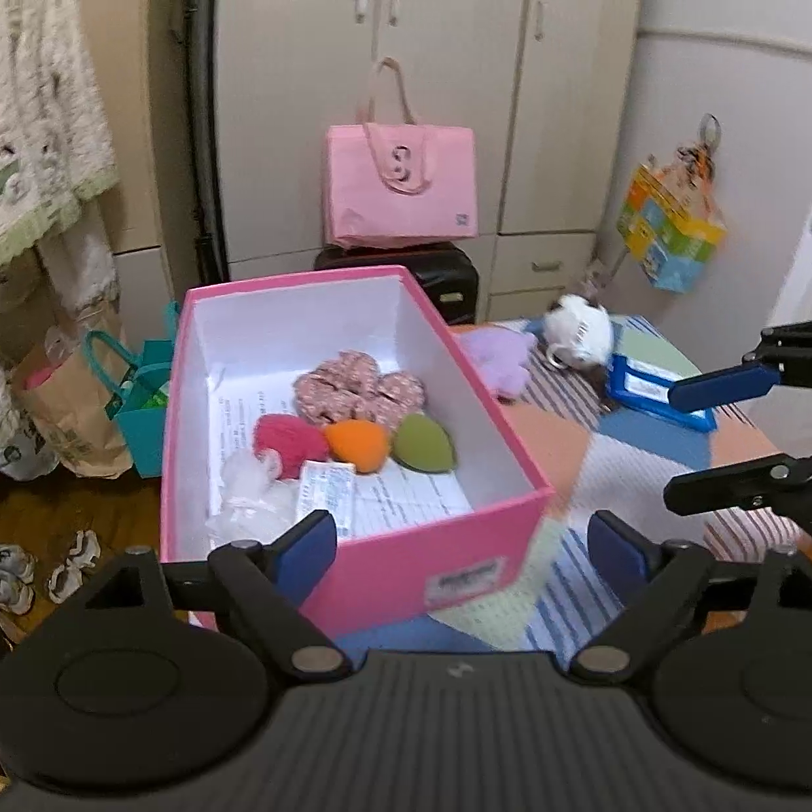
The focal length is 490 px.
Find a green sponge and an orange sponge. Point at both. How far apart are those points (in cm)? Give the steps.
Green sponge: at (426, 443), depth ≈ 38.5 cm
Orange sponge: at (357, 445), depth ≈ 37.4 cm
Gap across the image ≈ 5.3 cm
Depth gap = 38.5 − 37.4 = 1.1 cm
Total distance = √(gap across the image² + depth gap²) = √(5.3² + 1.1²) = 5.4 cm
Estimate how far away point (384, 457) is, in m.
0.386
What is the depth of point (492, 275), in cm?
132.8
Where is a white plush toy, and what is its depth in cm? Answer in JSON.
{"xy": [580, 334], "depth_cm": 49.7}
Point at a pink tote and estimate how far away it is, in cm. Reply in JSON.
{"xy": [401, 184], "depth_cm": 94.1}
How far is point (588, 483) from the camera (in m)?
0.409
